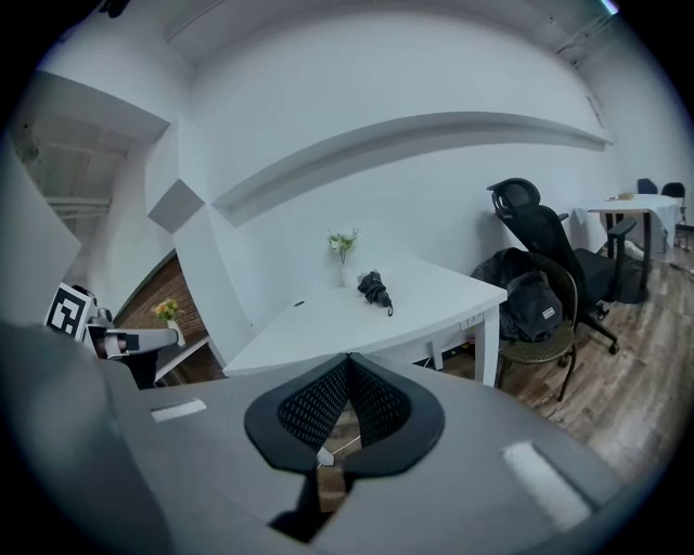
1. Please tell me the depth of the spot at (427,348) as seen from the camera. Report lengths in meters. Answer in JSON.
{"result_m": 0.963}
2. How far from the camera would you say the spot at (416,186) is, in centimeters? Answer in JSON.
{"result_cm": 78.3}
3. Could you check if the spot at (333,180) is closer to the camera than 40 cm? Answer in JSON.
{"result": false}
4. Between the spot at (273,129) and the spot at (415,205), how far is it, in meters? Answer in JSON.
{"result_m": 0.844}
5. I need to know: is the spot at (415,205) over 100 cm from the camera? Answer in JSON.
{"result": false}
